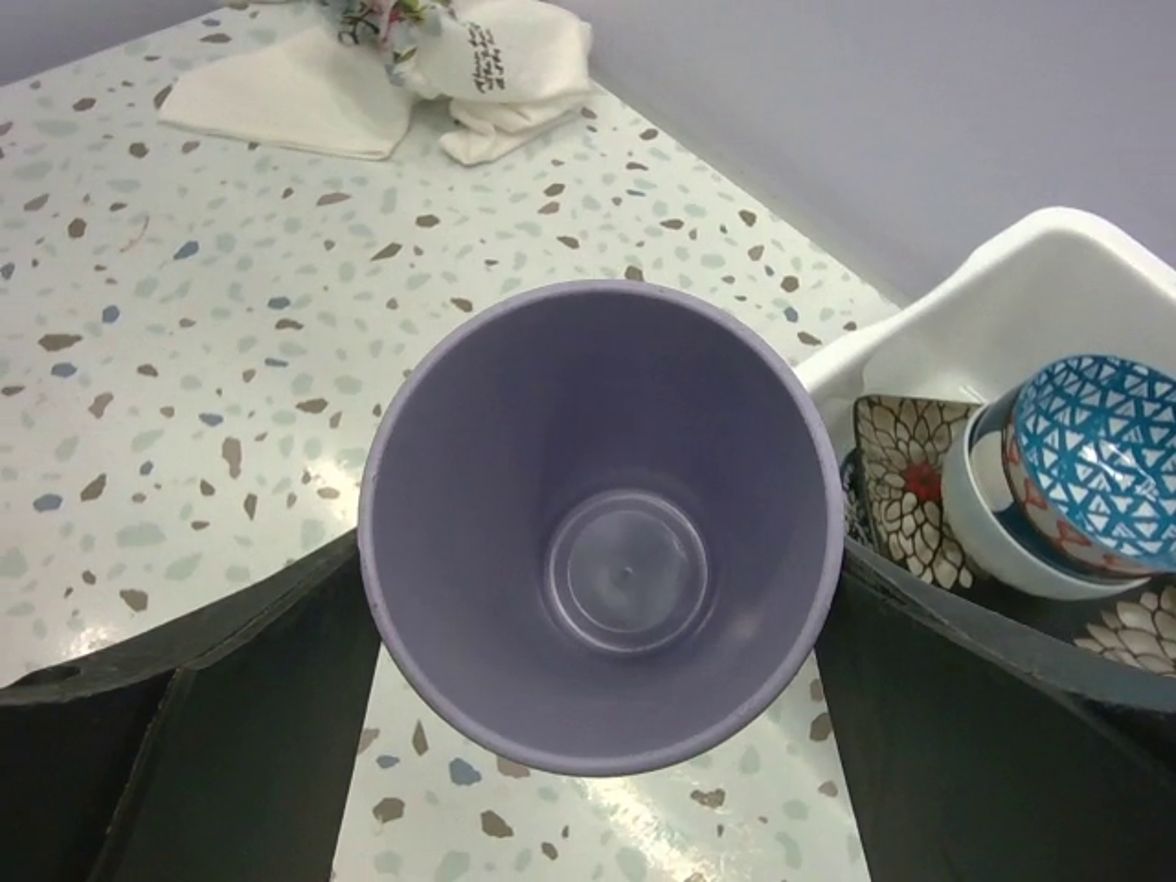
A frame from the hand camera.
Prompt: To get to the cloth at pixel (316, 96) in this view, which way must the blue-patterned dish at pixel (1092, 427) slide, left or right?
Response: left

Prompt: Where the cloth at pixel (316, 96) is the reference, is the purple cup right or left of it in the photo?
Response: right

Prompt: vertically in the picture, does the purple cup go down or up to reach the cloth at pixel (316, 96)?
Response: up

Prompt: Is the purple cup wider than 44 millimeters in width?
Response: yes

